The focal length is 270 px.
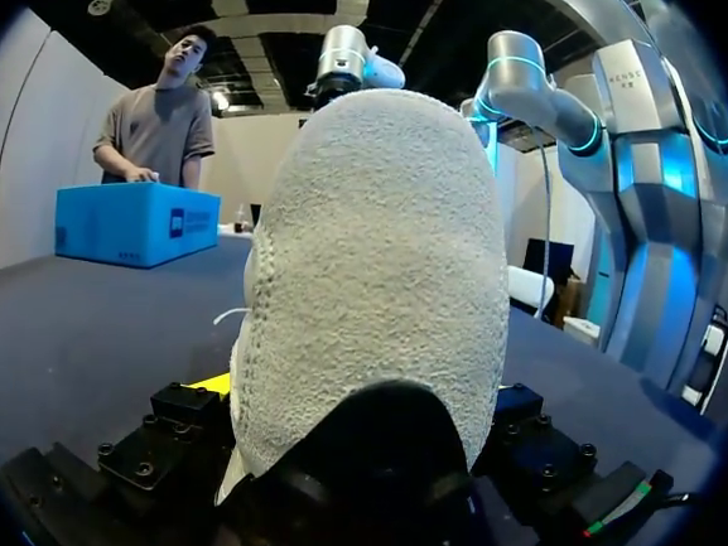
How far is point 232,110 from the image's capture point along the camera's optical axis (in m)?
4.513

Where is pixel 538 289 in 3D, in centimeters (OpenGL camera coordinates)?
(79.4, -7.5, -102.8)

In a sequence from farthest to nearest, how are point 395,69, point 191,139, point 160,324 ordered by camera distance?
point 191,139, point 395,69, point 160,324

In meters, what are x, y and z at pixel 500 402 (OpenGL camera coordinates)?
(0.044, -0.041, -0.070)

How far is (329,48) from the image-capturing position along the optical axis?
16.29 inches

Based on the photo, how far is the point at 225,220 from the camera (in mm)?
2304

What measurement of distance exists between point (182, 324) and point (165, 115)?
3.322ft

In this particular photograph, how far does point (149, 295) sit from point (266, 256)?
0.939 ft

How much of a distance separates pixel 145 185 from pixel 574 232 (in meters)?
3.211

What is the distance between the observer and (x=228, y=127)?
2190mm

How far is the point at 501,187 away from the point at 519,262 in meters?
0.784

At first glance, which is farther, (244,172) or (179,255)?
(244,172)

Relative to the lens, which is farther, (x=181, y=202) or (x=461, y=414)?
(x=181, y=202)

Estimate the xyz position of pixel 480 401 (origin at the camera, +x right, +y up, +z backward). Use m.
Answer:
(0.027, -0.030, -0.053)

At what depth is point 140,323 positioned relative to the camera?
0.170m

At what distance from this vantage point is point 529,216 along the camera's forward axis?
2358 mm

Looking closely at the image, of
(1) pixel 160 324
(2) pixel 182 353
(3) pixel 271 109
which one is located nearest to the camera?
(2) pixel 182 353

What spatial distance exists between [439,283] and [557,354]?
11.57 inches

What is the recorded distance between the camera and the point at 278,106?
4532 mm

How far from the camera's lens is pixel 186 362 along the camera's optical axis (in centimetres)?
14.3

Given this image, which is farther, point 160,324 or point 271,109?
point 271,109

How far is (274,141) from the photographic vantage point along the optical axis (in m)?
2.228

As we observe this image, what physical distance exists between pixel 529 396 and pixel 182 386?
0.116m
